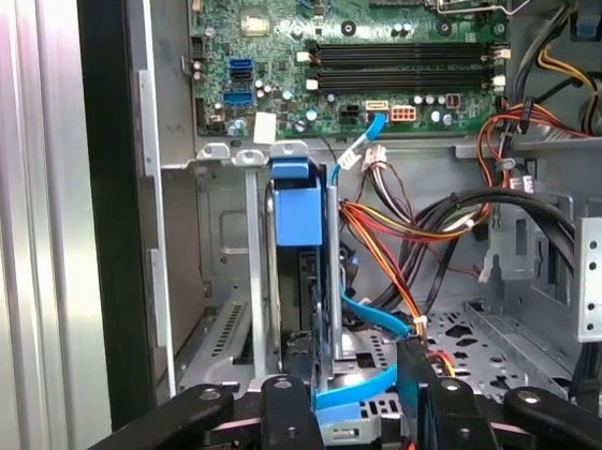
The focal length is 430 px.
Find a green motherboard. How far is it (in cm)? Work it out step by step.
Position in the image: (318, 32)
Edge pixels: (191, 36), (507, 36)
Apparent size = 507 - 191 = 316 px
Physical size ~ 24.6 cm
Distance from the camera = focal length * physical size / apparent size = 430 * 24.6 / 316 = 33.5 cm
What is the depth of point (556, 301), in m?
0.282
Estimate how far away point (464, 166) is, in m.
0.356
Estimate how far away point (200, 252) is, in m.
0.353
